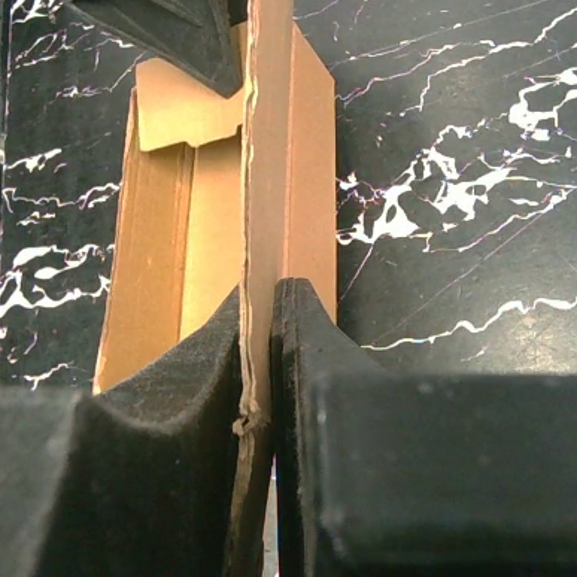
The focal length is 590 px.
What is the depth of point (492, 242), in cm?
27.5
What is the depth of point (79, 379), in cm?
31.6
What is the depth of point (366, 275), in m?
0.29
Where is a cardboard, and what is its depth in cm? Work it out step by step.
Position in the image: (228, 193)
Endpoints: (120, 199), (334, 227)
Size in the image = sqrt((334 - 120)^2 + (227 - 199)^2) = 216 px
Real size ≈ 10.5 cm
Distance from the camera = focal length * real size / size in the image = 590 * 10.5 / 216 = 28.7 cm
